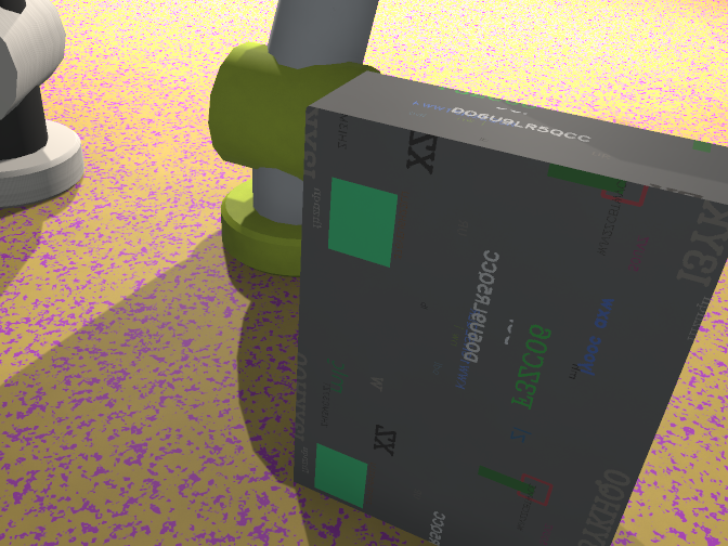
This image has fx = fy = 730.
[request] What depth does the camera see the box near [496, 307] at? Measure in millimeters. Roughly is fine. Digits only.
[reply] 293
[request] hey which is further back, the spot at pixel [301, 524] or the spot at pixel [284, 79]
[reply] spot at pixel [284, 79]
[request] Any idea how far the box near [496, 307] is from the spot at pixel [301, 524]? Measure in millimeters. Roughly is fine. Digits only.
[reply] 171
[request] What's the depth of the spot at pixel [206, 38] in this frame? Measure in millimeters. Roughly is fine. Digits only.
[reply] 1116
